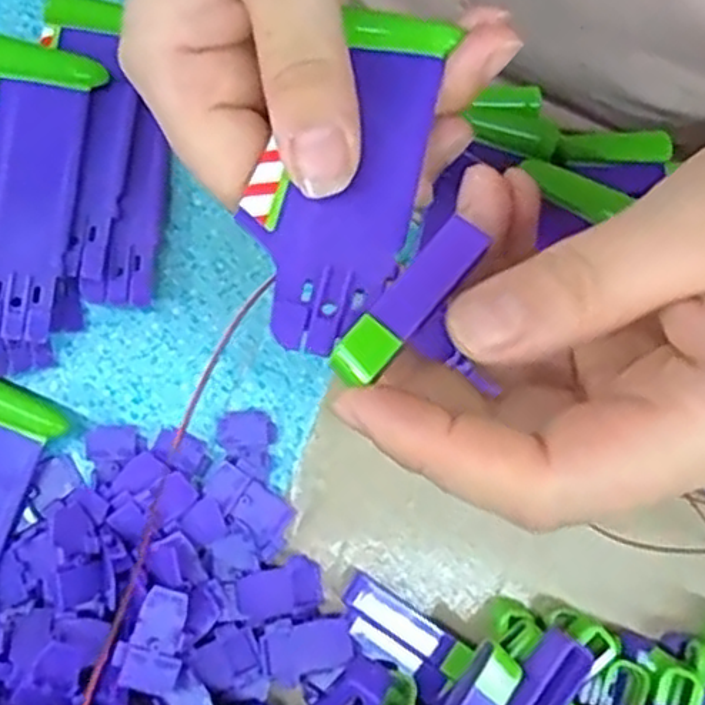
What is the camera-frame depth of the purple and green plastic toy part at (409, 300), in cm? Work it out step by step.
Opposite edges: (476, 228), (340, 379)
Actual span across the line of sight ≈ 4.3 cm
Apparent span = √((476 − 340)² + (379 − 228)²) = 203 px
Focal length ≈ 860 px
Depth = focal length × actual span ÷ apparent span = 860 × 4.3 ÷ 203 = 18.2 cm
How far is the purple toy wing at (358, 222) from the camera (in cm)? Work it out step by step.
Opposite edges: (384, 12), (287, 349)
Actual span across the line of sight ≈ 8.1 cm
Apparent span = √((384 − 287)² + (349 − 12)²) = 351 px
Depth = focal length × actual span ÷ apparent span = 860 × 8.1 ÷ 351 = 19.8 cm
